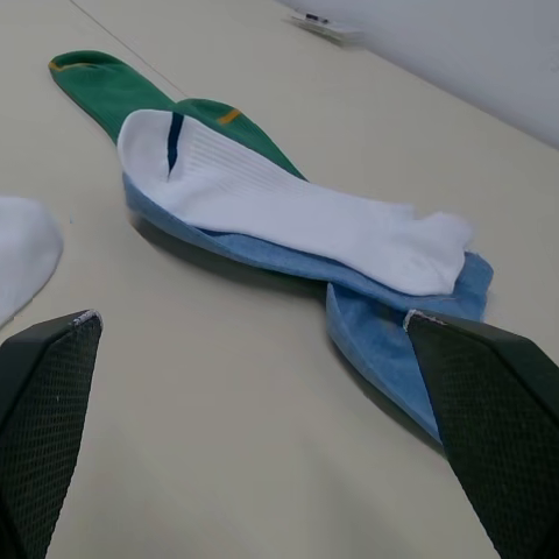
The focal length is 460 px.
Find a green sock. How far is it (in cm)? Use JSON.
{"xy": [100, 84], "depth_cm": 38.4}
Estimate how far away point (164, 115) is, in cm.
28.7
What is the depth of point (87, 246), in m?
0.237
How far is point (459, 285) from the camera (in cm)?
26.5
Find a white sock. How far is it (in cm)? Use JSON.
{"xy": [223, 186], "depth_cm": 28.6}
